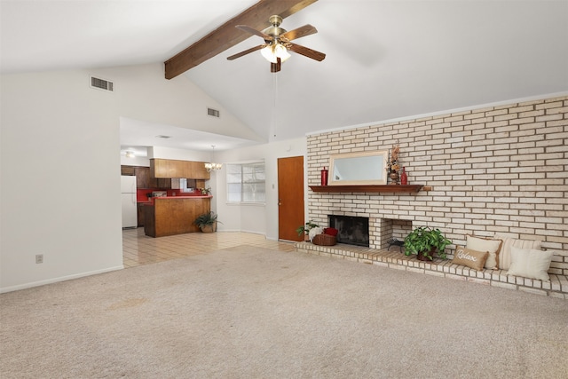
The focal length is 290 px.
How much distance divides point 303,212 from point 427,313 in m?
3.57

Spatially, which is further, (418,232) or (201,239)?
(201,239)

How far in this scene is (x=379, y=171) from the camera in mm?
4738

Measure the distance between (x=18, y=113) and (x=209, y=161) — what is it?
508 centimetres

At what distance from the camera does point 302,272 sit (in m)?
3.97

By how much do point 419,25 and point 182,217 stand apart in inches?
263

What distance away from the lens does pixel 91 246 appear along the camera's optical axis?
3959mm

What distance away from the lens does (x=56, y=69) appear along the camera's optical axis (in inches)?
142

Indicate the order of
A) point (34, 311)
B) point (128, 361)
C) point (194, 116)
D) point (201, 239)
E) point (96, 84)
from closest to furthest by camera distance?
point (128, 361) < point (34, 311) < point (96, 84) < point (194, 116) < point (201, 239)

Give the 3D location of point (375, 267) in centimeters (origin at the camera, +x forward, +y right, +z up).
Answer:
(417, 133, -113)

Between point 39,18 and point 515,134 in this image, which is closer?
point 39,18

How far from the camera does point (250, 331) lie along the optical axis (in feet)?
7.57

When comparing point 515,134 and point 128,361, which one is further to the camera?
point 515,134

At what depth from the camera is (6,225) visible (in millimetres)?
3307

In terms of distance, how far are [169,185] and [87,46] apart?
6409 millimetres

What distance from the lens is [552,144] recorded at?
134 inches

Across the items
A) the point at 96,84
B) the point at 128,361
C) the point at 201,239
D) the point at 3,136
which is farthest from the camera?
the point at 201,239

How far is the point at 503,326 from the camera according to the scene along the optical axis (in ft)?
7.72

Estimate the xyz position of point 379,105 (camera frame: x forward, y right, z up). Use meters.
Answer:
(4.47, 1.48, 1.31)

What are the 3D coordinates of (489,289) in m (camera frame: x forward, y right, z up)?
(3.22, 2.31, -1.13)

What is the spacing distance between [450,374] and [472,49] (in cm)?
321

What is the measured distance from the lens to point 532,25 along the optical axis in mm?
2750

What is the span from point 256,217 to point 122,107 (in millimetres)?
4096
